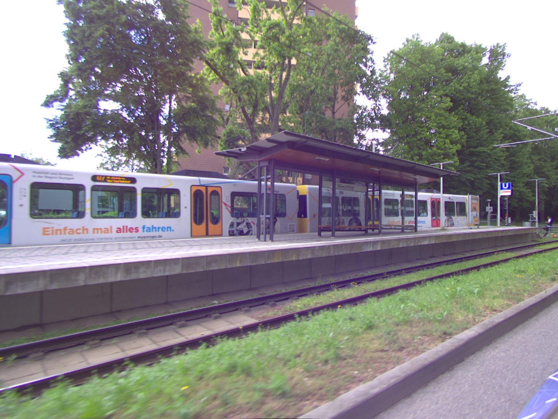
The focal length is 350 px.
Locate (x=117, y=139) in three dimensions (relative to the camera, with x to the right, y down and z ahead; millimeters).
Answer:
(-9334, -3871, 20076)

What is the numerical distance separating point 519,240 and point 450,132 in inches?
539

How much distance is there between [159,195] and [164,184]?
2580mm

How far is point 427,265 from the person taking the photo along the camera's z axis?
43.8ft

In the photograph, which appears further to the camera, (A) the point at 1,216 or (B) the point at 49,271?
(A) the point at 1,216

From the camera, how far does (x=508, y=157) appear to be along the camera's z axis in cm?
4280

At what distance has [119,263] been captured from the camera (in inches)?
264

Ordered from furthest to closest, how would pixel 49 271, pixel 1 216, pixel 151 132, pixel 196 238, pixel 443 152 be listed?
1. pixel 443 152
2. pixel 151 132
3. pixel 196 238
4. pixel 1 216
5. pixel 49 271

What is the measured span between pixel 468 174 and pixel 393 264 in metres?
28.4

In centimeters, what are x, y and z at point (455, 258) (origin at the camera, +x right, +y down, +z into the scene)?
(755, 202, 1477)

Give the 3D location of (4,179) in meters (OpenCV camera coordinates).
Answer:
(-8.30, -0.88, 10.54)

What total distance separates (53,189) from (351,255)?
10.2 m

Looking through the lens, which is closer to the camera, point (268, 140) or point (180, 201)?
point (268, 140)

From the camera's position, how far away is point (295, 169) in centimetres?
1368

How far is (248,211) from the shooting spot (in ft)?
56.3

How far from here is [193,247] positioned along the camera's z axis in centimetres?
989

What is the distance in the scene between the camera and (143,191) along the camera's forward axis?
1542 cm

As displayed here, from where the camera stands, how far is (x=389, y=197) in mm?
22238

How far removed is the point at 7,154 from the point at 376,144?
27.4 metres

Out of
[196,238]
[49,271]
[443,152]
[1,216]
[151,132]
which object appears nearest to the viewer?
[49,271]

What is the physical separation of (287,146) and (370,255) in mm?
5268

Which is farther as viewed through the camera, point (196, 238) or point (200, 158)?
point (200, 158)

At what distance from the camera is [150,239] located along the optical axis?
1313cm
